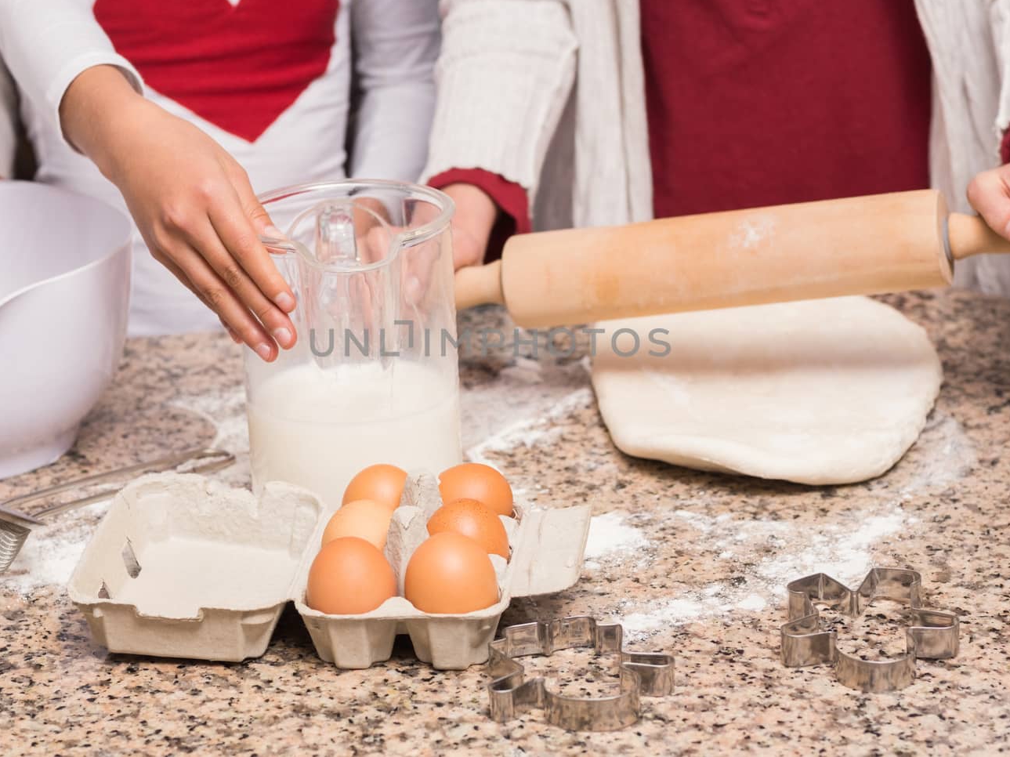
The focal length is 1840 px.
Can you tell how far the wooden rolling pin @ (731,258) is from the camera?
1149 millimeters
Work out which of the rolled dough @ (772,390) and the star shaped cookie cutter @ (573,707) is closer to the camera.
The star shaped cookie cutter
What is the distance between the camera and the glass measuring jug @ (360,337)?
1030 millimeters
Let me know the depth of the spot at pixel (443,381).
1061 millimeters
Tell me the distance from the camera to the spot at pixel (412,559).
912 millimeters
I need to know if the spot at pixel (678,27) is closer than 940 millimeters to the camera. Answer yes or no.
No
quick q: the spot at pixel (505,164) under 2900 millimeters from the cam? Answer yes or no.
Yes
